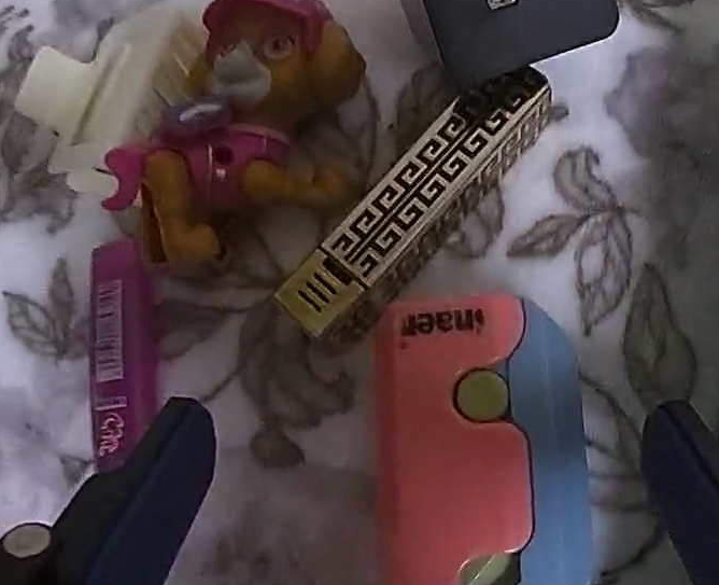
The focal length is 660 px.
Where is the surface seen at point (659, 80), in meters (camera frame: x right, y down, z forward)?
(0.077, -0.054, 0.151)

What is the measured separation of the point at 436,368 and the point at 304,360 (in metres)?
0.039

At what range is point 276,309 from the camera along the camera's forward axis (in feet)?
0.526

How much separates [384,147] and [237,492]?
9.3cm

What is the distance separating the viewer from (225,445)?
0.154 metres

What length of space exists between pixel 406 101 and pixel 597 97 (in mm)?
50

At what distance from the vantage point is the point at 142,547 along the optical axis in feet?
0.274

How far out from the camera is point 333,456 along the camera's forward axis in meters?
0.147

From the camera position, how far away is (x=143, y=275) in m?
0.165

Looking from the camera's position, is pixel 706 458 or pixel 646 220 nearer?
pixel 706 458

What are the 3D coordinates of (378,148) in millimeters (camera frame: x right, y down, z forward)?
(5, -37, 166)

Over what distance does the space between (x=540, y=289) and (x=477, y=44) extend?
56 millimetres

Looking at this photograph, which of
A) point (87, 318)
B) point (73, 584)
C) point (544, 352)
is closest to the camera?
point (73, 584)

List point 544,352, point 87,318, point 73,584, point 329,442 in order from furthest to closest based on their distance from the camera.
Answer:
point 87,318, point 329,442, point 544,352, point 73,584

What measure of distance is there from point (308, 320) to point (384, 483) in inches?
1.44

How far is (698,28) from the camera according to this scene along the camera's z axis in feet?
0.497

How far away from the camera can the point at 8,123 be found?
208 millimetres

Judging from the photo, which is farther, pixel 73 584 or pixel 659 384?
pixel 659 384

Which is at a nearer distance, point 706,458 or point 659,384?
point 706,458

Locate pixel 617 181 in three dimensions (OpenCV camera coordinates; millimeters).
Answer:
(61, -26, 147)

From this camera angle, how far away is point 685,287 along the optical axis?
0.136 meters

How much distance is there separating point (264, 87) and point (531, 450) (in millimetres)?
99

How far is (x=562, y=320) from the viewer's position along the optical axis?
142 mm
